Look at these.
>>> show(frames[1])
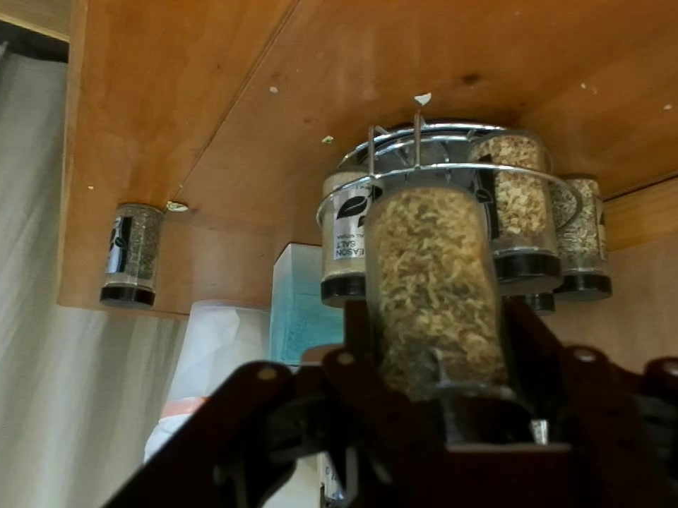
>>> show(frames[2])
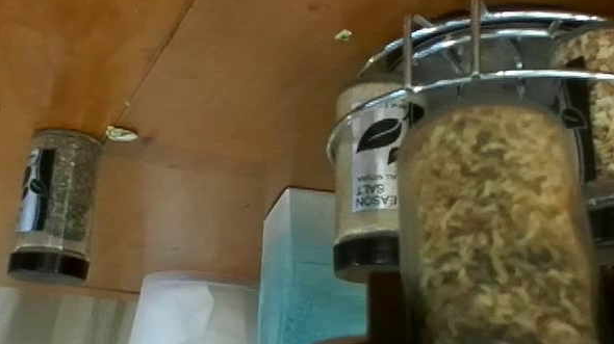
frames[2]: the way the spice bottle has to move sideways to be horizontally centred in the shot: right.
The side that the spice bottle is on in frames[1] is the left.
